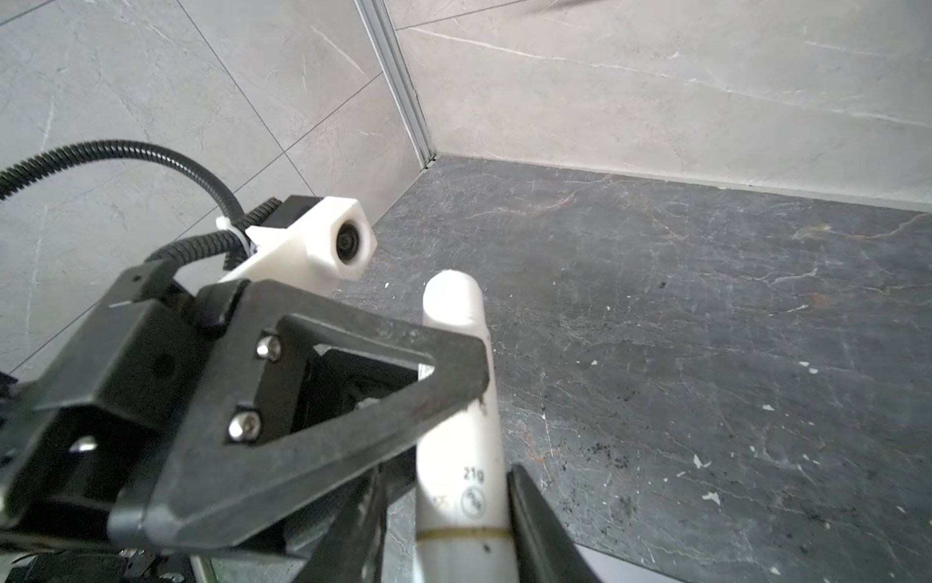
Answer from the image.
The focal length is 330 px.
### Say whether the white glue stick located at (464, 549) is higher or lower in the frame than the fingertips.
lower

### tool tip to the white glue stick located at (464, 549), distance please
0.025 metres

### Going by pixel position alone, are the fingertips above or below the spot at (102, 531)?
above

